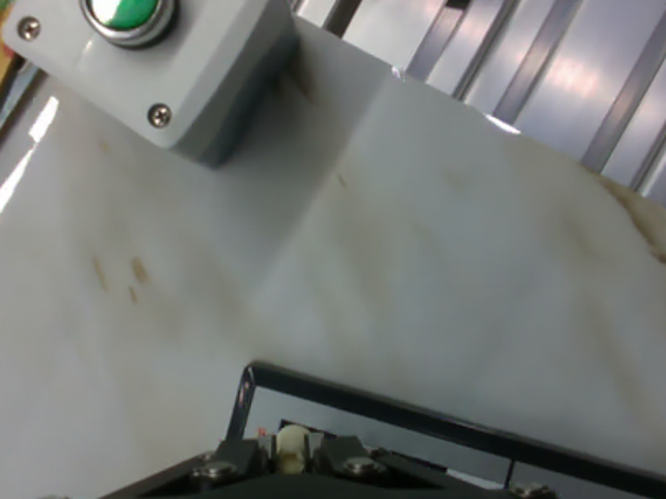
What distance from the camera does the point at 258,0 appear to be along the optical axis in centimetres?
23.9

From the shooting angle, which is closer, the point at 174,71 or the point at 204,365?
the point at 174,71

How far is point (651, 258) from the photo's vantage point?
0.306 m

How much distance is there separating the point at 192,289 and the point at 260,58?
104 millimetres

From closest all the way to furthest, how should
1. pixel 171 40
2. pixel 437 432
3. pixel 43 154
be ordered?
pixel 171 40 → pixel 437 432 → pixel 43 154

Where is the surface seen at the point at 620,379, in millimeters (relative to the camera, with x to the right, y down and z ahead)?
(115, 52, 306)

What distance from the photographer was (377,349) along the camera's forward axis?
310mm

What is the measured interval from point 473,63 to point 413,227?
0.072 meters

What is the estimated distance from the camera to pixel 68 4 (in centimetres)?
24.2

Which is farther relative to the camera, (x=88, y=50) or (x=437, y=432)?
(x=437, y=432)

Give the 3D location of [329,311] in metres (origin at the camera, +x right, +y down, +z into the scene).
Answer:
(-0.001, 0.026, 0.311)

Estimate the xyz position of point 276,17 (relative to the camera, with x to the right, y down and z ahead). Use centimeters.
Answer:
(-2.0, -8.1, 25.8)

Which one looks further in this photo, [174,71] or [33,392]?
[33,392]

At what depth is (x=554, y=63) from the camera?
12.19 inches

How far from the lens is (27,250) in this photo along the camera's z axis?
0.318 meters

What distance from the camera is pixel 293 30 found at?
0.292 m

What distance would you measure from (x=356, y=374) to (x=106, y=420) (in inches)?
4.27

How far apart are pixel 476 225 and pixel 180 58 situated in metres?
0.139

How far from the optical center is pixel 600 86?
30.9cm

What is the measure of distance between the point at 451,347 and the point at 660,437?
0.088 meters

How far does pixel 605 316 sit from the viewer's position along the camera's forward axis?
0.306 m

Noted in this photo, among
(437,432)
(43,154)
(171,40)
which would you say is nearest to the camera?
(171,40)

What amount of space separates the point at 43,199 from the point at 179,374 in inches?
3.75
